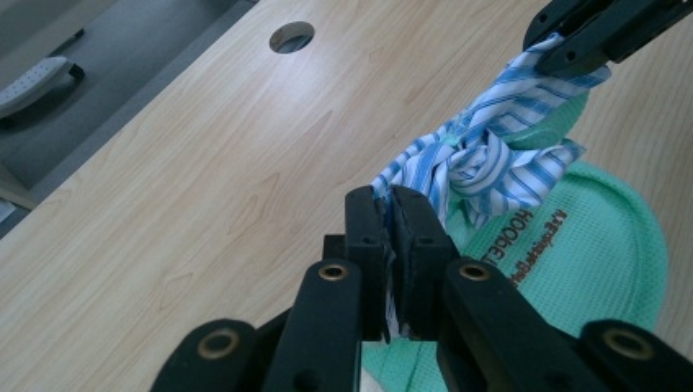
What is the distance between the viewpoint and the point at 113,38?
149.5 centimetres

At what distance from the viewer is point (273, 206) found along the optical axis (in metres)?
0.269

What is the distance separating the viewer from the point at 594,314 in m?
0.189

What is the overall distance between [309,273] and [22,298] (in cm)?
32.9

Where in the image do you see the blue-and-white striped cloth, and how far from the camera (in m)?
[478, 155], 0.112 m

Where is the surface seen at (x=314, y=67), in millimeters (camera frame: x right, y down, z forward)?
(-30, -121, 334)

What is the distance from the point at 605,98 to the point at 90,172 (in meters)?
0.436

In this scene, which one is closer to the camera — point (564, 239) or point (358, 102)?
point (564, 239)

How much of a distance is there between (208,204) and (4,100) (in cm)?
152.8

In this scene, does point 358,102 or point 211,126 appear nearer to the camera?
point 358,102

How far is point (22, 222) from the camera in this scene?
317 millimetres

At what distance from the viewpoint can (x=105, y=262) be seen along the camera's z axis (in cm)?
27.7

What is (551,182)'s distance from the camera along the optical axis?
13.0cm

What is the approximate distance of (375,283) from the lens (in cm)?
7.8

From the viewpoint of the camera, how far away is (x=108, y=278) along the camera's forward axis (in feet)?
0.883

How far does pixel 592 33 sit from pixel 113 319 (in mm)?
317

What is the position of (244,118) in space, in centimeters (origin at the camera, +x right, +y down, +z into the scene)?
(-9.3, -7.1, 32.1)
